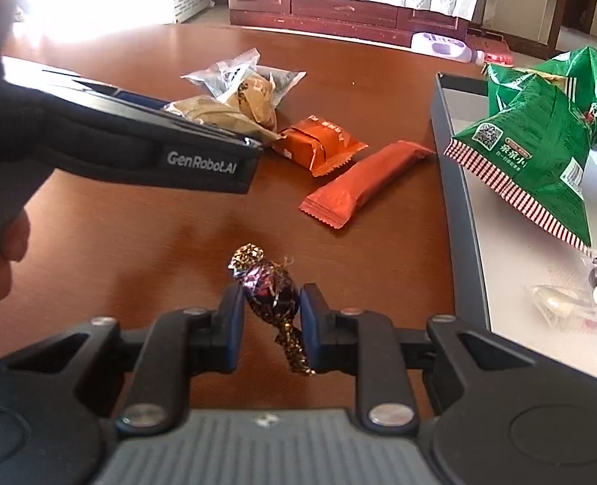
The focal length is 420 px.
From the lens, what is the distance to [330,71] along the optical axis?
42.2cm

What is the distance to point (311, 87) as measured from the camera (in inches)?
15.54

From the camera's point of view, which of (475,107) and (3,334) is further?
(475,107)

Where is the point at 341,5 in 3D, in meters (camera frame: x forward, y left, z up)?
(1.709, -0.213, 1.075)

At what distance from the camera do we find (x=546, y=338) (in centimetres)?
19.7

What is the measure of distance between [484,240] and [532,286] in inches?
1.76

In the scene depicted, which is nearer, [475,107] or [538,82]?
[538,82]

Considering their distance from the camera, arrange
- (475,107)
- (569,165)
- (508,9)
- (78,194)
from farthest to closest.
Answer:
(508,9), (475,107), (78,194), (569,165)

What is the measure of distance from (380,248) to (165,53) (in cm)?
38.0

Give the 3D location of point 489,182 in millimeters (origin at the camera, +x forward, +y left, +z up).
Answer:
(234, -115, 33)

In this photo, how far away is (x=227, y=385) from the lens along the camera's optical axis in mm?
180

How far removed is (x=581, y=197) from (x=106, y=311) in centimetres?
28.0

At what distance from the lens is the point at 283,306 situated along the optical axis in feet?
0.438

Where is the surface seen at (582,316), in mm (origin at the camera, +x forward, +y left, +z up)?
(204, -167, -49)

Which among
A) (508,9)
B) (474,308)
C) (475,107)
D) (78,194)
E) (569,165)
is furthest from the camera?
(508,9)

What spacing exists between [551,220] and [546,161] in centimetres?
3.7

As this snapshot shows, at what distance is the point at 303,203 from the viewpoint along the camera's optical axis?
26.6cm

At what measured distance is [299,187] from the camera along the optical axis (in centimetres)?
28.3

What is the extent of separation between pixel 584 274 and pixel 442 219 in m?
0.106

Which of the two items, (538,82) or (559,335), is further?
(538,82)

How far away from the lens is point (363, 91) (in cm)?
39.2

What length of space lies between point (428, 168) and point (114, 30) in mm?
514

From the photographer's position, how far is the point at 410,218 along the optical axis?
0.872 feet
